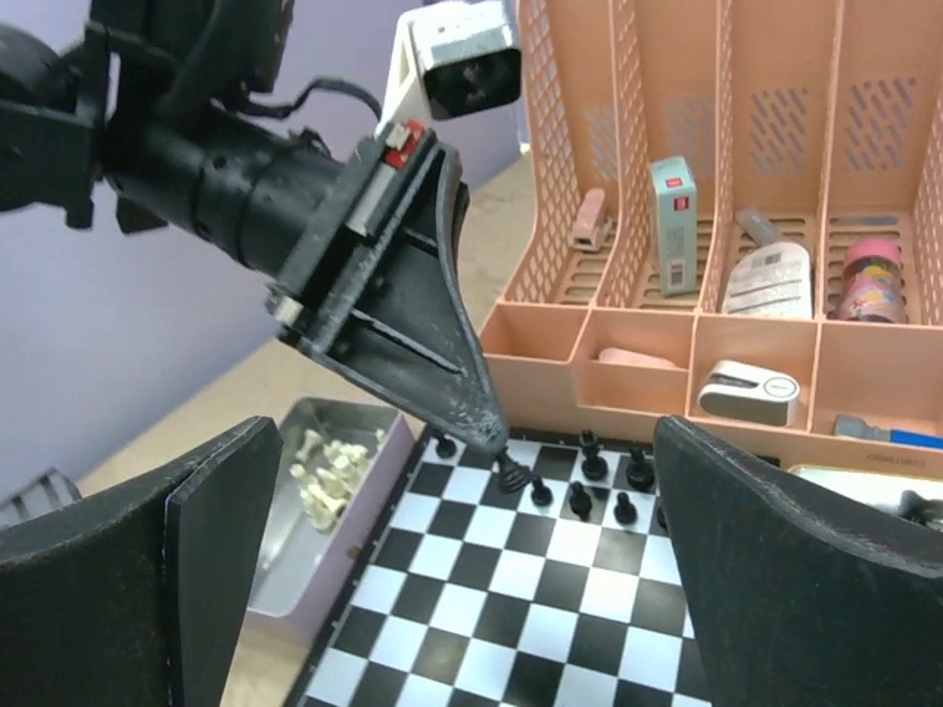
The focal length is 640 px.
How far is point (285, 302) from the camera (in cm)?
22.9
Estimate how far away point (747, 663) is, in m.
0.100
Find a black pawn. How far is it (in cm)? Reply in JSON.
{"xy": [626, 514], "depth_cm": 43.6}
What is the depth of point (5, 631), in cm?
6.2
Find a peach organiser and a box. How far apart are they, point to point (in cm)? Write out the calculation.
Peach organiser: pixel (805, 95), depth ~ 56.2 cm
Box: pixel (674, 187), depth ~ 53.7 cm
Gap across the image ~ 15.5 cm
Depth gap = 56.2 - 53.7 = 2.5 cm
Straight-line distance = sqrt(gap across the image**2 + depth gap**2) = sqrt(15.5**2 + 2.5**2) = 15.7 cm
